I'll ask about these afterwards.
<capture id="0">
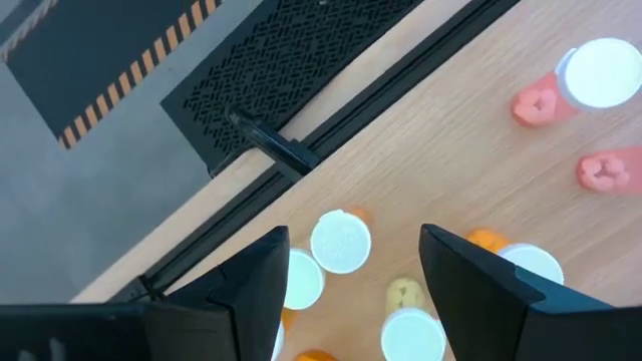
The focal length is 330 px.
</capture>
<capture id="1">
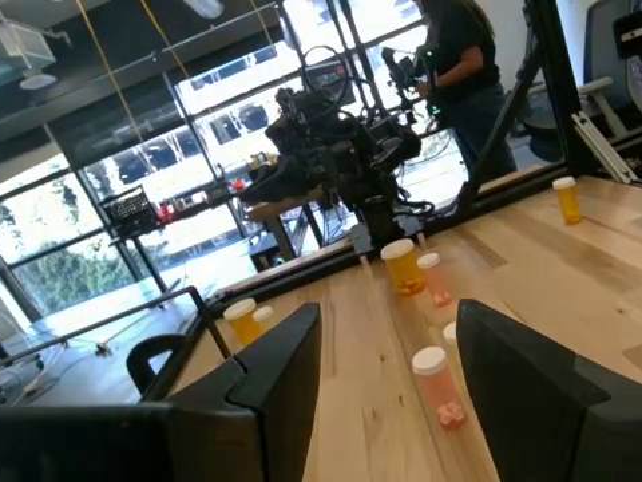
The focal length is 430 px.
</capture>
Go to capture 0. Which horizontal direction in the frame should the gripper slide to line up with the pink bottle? right
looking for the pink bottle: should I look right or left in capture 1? right
